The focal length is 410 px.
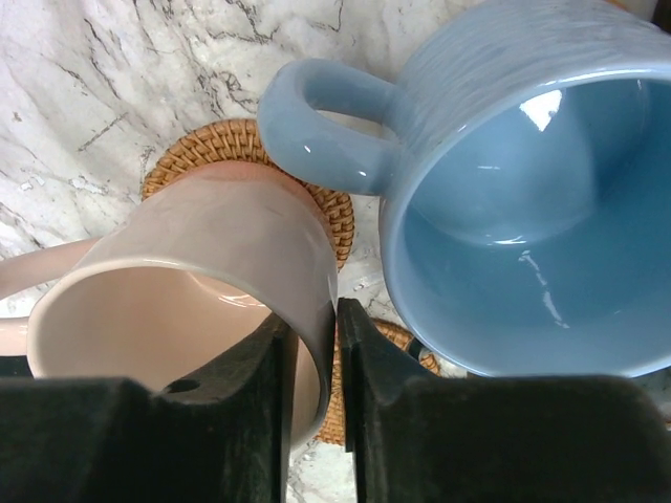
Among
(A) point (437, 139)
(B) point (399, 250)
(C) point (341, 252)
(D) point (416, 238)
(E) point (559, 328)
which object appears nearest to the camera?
(A) point (437, 139)

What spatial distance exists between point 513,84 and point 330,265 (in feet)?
0.299

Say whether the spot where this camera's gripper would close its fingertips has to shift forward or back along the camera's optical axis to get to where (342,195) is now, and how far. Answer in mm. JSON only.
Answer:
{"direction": "forward", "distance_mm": 36}

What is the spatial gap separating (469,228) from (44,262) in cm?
16.6

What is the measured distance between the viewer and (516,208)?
0.575 ft

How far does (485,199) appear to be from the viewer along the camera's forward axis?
6.92 inches

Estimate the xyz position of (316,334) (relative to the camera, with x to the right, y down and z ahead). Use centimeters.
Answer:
(-0.6, 2.3, 11.6)

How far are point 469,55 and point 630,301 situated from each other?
89 mm

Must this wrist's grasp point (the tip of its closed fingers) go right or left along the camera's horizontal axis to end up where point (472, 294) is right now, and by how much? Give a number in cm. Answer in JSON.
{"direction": "right", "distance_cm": 5.4}

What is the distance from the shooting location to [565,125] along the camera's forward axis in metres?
0.156

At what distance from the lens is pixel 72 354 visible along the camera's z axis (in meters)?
0.129

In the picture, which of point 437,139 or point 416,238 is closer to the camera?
point 437,139

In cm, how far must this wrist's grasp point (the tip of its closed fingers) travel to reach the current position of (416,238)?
4.3

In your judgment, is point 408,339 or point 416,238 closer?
point 416,238

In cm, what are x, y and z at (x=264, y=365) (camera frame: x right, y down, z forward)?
(-1.6, 2.5, 9.1)

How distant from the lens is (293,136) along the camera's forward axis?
0.340 ft

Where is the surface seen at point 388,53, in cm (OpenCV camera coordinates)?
(2.0, -7.7, 15.9)

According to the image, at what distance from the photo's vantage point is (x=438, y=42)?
0.427ft

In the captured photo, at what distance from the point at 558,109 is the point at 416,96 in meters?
0.077

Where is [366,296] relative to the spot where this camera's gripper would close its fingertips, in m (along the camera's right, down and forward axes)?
(0.022, 0.004, 0.070)

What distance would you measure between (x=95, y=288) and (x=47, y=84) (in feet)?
0.329

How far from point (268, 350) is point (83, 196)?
0.155m

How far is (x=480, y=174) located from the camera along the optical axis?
17.2 centimetres

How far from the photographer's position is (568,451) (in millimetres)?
31

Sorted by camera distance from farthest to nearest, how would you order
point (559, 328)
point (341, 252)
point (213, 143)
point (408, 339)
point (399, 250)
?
1. point (408, 339)
2. point (341, 252)
3. point (213, 143)
4. point (559, 328)
5. point (399, 250)

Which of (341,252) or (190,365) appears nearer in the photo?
(190,365)

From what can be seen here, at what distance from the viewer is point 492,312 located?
0.459 ft
